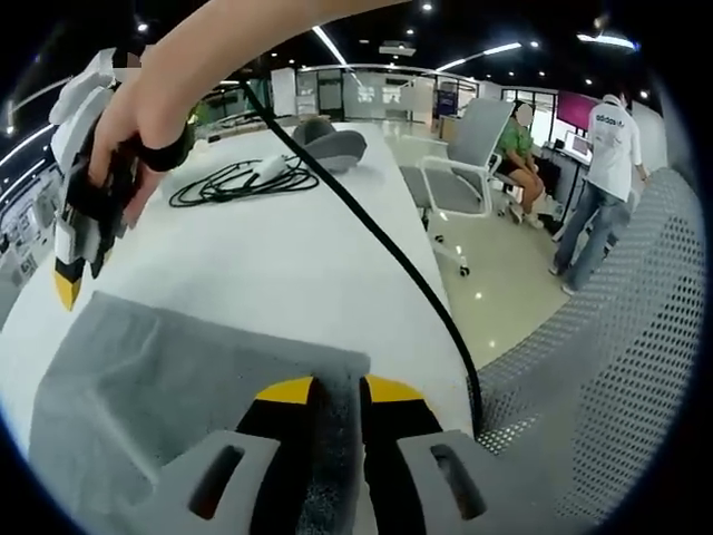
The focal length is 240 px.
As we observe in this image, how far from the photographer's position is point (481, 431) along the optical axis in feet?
0.319

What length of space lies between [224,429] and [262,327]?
7.6 centimetres

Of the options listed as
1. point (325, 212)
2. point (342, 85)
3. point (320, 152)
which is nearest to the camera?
point (325, 212)

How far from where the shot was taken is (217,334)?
0.479ft

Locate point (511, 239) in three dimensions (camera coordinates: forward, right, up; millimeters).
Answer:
(1743, 1476, 290)

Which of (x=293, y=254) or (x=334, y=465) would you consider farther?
(x=293, y=254)

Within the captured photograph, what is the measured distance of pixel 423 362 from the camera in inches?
5.19

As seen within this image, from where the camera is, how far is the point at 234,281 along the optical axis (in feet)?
0.625

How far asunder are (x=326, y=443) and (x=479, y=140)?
4.012ft

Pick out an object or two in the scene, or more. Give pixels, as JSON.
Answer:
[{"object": "person", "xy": [612, 146]}]

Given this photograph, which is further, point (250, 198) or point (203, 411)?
point (250, 198)

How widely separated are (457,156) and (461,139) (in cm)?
12.0

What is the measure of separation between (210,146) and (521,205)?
2.725m

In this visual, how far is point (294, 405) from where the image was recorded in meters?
0.082

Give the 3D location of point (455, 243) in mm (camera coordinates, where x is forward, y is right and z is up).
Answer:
(1651, 809, 209)

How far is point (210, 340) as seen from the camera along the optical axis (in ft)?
0.466

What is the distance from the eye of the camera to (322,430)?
0.101 metres

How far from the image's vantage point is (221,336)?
0.145m
